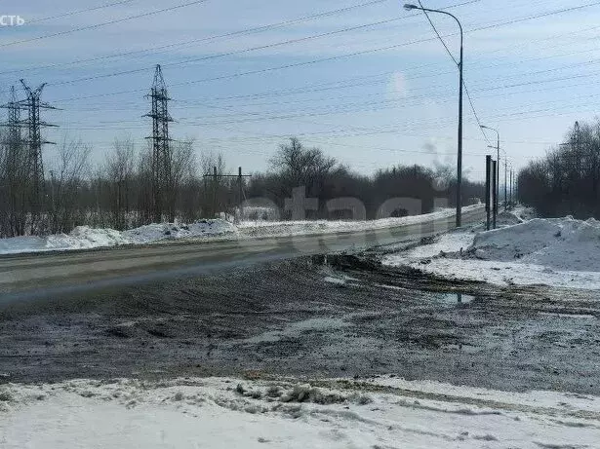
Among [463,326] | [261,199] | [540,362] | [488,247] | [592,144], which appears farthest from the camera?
[261,199]

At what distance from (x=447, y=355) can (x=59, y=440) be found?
4837 mm

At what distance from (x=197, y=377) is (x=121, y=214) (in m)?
34.7

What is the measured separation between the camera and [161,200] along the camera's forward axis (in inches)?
1675

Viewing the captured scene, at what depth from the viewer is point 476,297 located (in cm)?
1377

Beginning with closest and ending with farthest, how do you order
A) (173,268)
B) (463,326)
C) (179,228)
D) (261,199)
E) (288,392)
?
(288,392), (463,326), (173,268), (179,228), (261,199)

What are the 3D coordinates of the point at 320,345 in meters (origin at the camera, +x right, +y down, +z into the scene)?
(0.27, 1.57, 8.99)

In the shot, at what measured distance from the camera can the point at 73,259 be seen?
829 inches

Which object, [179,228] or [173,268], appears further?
[179,228]

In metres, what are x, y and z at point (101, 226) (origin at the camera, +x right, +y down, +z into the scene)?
(-10.65, 0.11, 38.06)

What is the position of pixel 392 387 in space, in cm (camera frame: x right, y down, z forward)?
(89, 156, 657)

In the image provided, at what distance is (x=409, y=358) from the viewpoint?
806cm

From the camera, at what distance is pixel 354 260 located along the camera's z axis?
20936 mm

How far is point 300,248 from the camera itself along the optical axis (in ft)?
85.4

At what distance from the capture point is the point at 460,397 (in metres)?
6.12

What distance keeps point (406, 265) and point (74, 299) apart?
10.1m

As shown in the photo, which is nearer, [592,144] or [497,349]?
[497,349]

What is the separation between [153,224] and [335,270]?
2123cm

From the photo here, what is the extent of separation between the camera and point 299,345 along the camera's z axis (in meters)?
8.99

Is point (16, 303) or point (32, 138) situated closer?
point (16, 303)

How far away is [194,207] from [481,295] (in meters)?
33.4

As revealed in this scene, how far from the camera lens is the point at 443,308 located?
40.4ft

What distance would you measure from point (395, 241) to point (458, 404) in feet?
89.2
